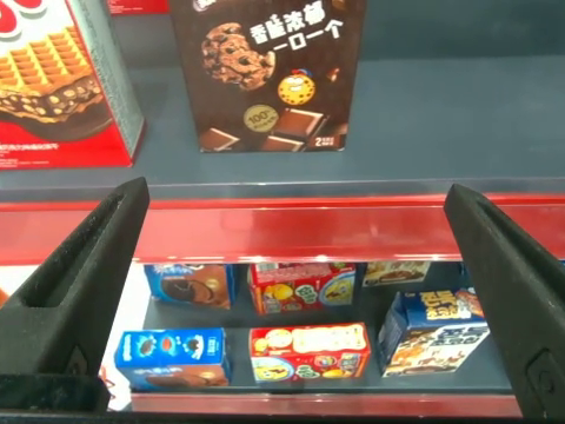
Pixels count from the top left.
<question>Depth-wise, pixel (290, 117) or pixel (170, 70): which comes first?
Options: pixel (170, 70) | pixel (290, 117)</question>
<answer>pixel (290, 117)</answer>
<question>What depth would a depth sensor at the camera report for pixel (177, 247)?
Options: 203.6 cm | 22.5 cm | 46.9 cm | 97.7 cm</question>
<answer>22.5 cm</answer>
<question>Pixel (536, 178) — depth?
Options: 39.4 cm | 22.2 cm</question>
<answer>22.2 cm</answer>
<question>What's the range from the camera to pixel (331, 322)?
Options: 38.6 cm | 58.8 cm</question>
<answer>58.8 cm</answer>
